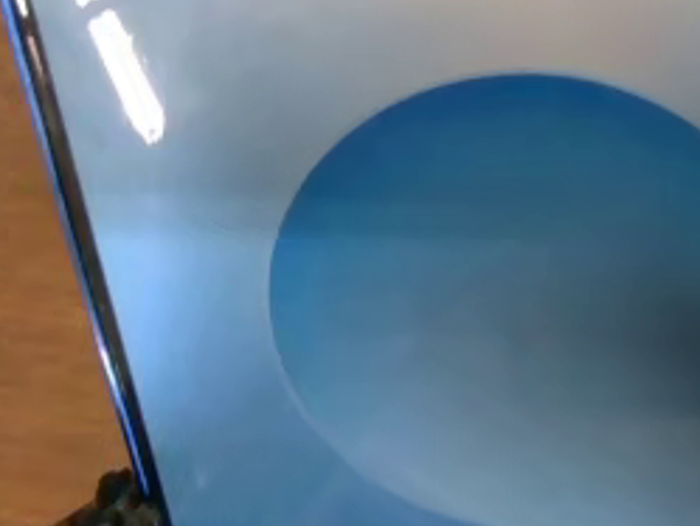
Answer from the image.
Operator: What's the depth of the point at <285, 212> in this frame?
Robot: Measured from the camera, the point at <285, 212> is 0.082 metres away.
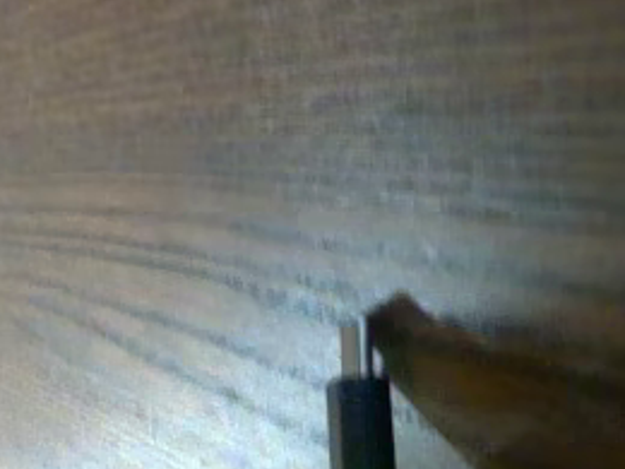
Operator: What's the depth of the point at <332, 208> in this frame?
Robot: Measured from the camera, the point at <332, 208> is 0.096 metres away.
